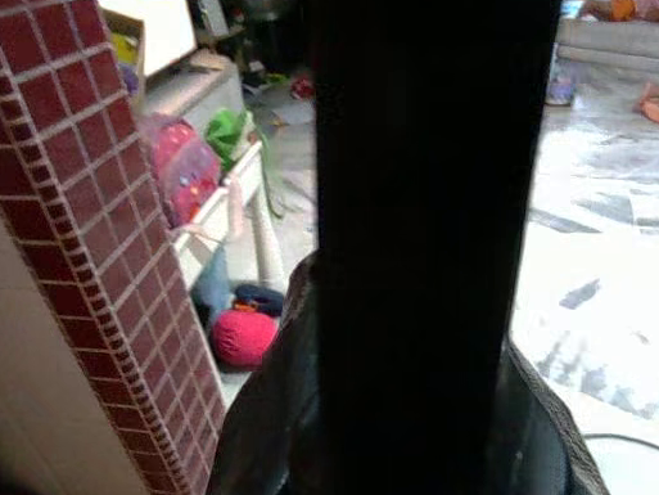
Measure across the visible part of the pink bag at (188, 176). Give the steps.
True size ≈ 17.4 cm
Edge pixels: (171, 118), (199, 210)
Size in the image = √((199 − 171)² + (210 − 118)²) = 96 px
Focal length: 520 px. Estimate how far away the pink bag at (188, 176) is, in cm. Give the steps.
Distance = focal length × true size / size in the image = 520 × 17.4 / 96 = 94.2 cm
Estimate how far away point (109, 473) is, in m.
0.800
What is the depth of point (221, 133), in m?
1.085
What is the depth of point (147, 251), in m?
0.656
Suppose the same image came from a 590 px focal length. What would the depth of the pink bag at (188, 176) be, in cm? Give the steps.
Distance = focal length × true size / size in the image = 590 × 17.4 / 96 = 106.9 cm
